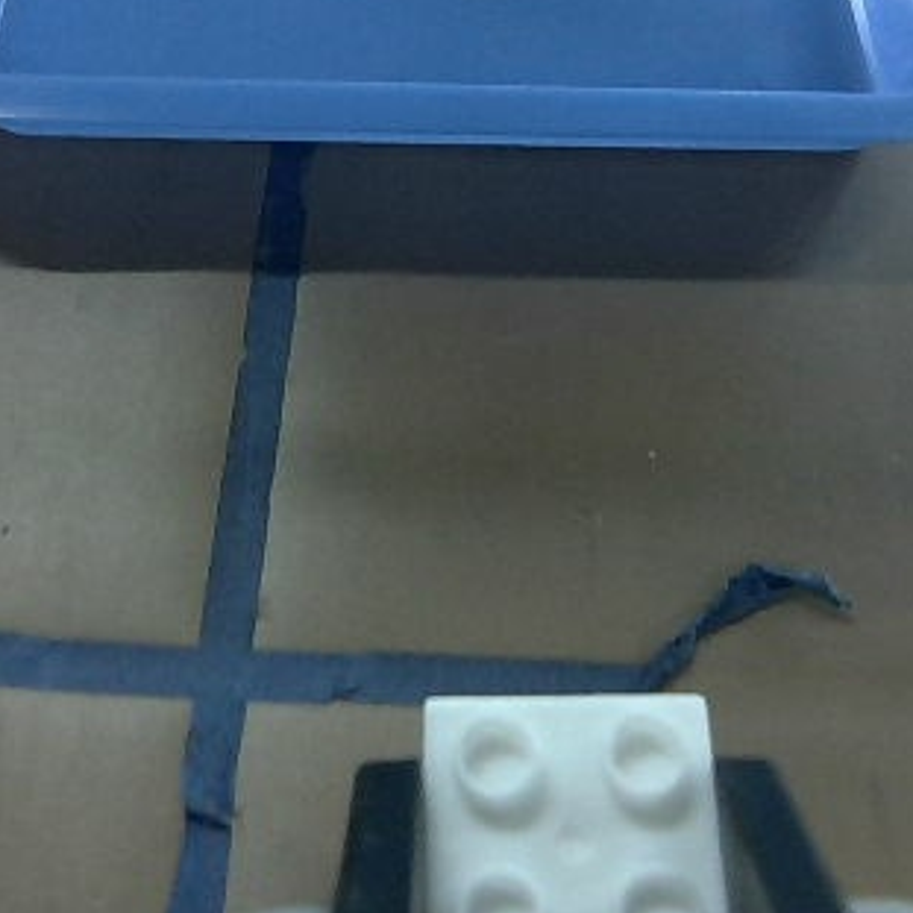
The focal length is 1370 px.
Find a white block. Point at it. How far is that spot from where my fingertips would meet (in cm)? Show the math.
Where the fingertips would meet: at (567, 847), depth ≈ 16.0 cm
White block: at (573, 896), depth ≈ 13.3 cm
Ahead = object depth - fingertip depth = 13.3 - 16.0 = -2.7 cm
Right of the fingertips ≈ -0.1 cm
Down from the fingertips ≈ -0.5 cm
Total distance = sqrt(ahead^2 + right^2 + down^2) = sqrt((-2.7)^2 + (-0.1)^2 + (-0.5)^2) = 2.7 cm
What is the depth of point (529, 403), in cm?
28.8
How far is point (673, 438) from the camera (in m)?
0.286
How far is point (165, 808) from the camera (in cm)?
23.9
